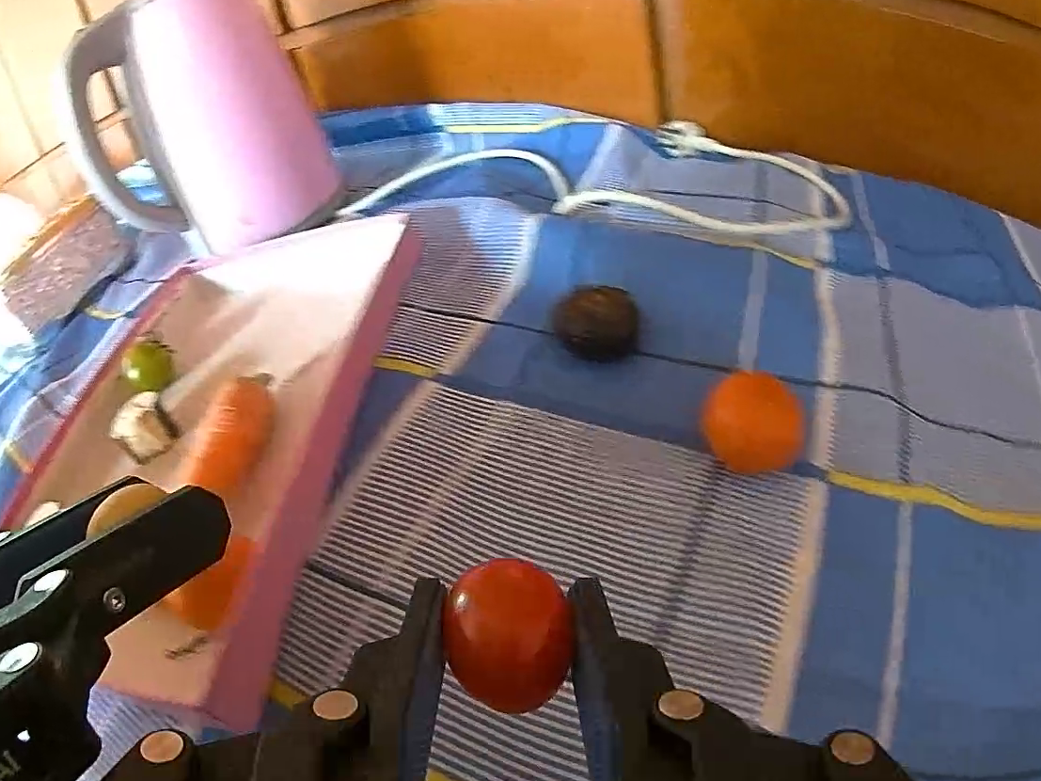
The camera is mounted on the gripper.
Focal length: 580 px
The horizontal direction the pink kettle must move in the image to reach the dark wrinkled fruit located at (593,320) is right.
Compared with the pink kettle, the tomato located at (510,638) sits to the right in the photo.
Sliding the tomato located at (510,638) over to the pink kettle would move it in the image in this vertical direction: up.
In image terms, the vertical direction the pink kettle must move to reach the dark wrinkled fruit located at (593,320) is down.
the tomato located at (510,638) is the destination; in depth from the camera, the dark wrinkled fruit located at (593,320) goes closer
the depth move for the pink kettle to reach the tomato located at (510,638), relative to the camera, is closer
